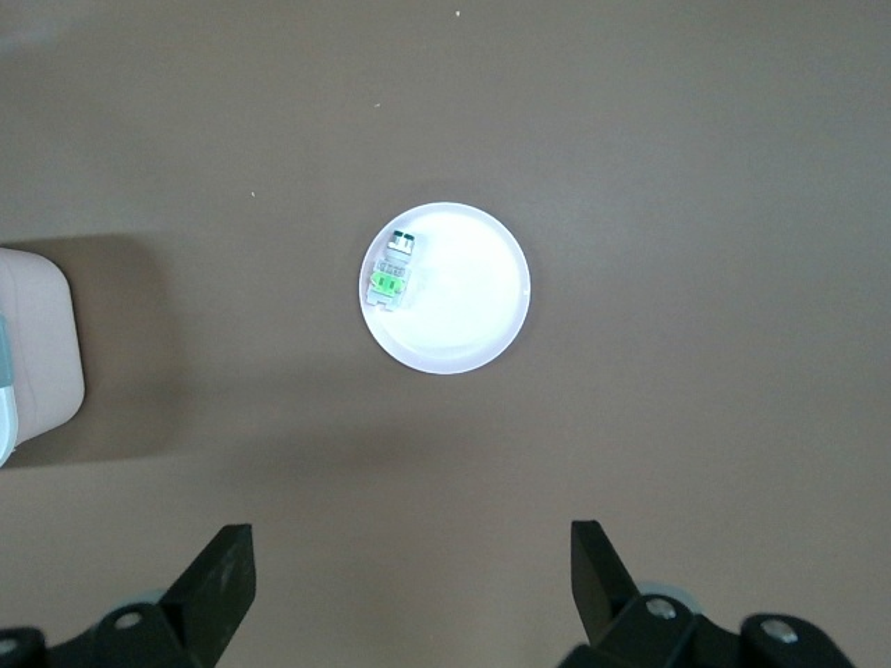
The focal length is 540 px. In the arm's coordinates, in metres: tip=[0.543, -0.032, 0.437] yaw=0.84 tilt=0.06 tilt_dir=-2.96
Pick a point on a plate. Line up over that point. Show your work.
Plate: at (460, 313)
Where the gripper would land: (452, 358)
Error right in the picture ≈ 0.008 m
Error up in the picture ≈ 0.049 m
Picture right, in the arm's axes = (cos(yaw), sin(yaw)) = (cos(0.84), sin(0.84)) = (0.667, 0.745)
Picture up, in the arm's axes = (-sin(yaw), cos(yaw)) = (-0.745, 0.667)
Move = error right · picture right + error up · picture up = 0.008 · (0.667, 0.745) + 0.049 · (-0.745, 0.667) = (-0.031, 0.039) m
New position = tip + move = (0.543, -0.032) + (-0.031, 0.039) = (0.512, 0.007) m
Length of the move = √((-0.031)² + 0.039²) = 0.050 m
Lined up to begin with (within 0.02 m)? 0.050 ≥ 0.02, so no
